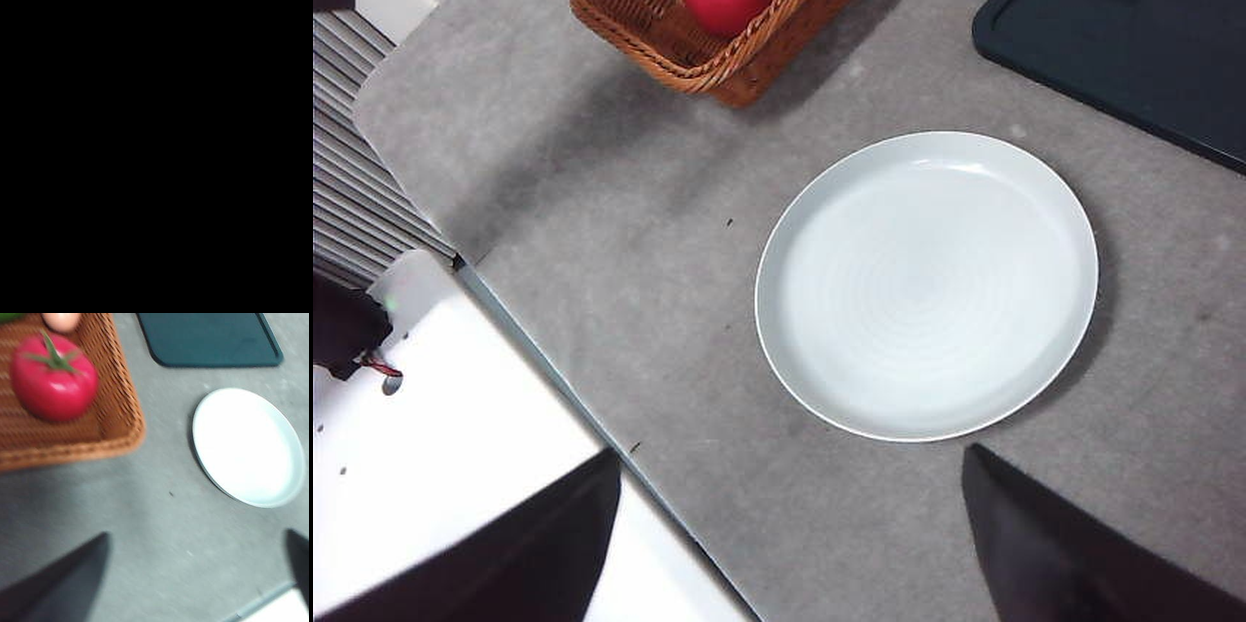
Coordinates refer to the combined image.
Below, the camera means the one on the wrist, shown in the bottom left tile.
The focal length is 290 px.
how far should the hand go to the side and up or down to be in front of the wicker basket seen at (126, 409)
=> Approximately 7.8cm to the left and 2.0cm up.
pointing at the tomato seen at (53, 376): required horizontal and vertical move
=> Approximately 13.4cm to the left and 5.5cm up.
How far is it, along the gripper's heading, from the fingertips to the wicker basket seen at (126, 409)?
=> That'd be 21.0cm.
